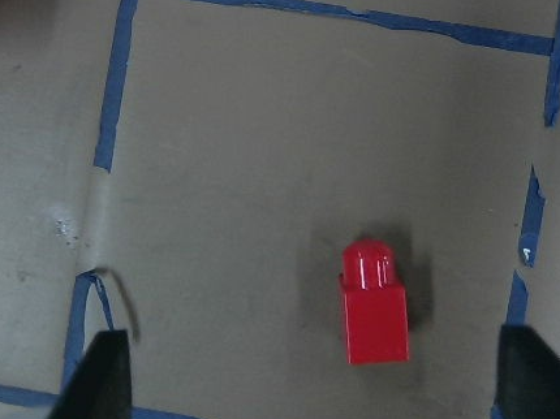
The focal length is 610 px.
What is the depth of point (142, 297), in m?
0.34
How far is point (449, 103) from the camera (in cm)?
33.0
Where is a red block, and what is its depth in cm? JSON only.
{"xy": [374, 312], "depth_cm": 30.3}
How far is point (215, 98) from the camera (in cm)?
33.3
